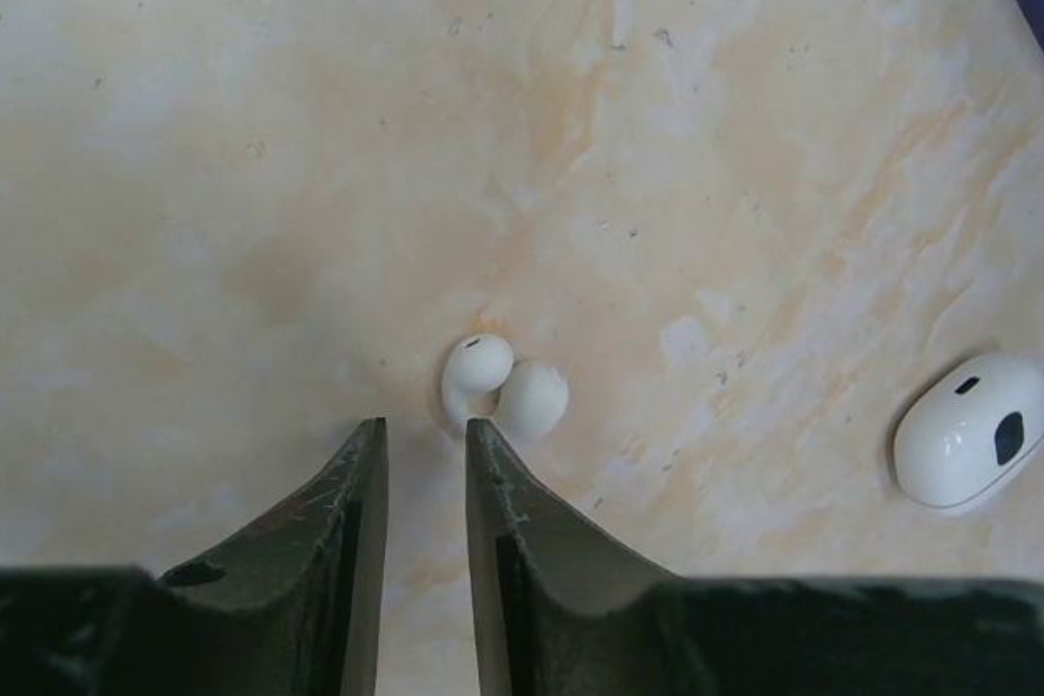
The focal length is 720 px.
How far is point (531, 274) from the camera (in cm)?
15.5
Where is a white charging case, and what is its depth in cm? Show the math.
Position in the image: (973, 428)
Edge pixels: (910, 495), (1037, 369)
Size in pixels = √((1037 − 910)² + (495 − 369)²) = 179 px
Physical size ≈ 5.4 cm
Depth = focal length × physical size ÷ size in pixels = 720 × 5.4 ÷ 179 = 21.7 cm
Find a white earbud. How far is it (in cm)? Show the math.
Position in the image: (482, 373)
Edge pixels: (442, 376), (568, 400)
Size in pixels = √((568 − 442)² + (400 − 376)²) = 128 px
Physical size ≈ 2.8 cm
Depth = focal length × physical size ÷ size in pixels = 720 × 2.8 ÷ 128 = 15.7 cm
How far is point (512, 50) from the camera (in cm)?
13.5
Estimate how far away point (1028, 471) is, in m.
0.283
